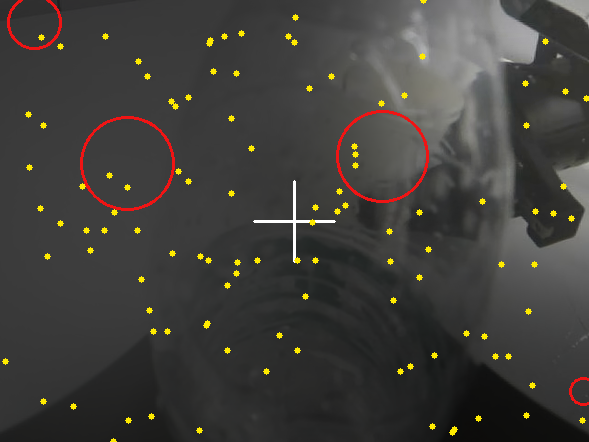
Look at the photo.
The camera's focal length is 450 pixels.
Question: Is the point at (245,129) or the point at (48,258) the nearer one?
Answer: the point at (48,258)

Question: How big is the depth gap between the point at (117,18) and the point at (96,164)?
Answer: 18.6cm

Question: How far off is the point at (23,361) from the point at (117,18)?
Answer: 37.3cm

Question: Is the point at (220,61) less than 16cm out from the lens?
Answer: nope

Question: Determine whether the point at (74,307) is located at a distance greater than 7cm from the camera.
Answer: yep

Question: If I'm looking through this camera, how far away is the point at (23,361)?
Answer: 15.8cm

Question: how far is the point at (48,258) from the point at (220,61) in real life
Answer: 25.3cm

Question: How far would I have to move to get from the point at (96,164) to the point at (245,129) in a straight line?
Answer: 10.2cm

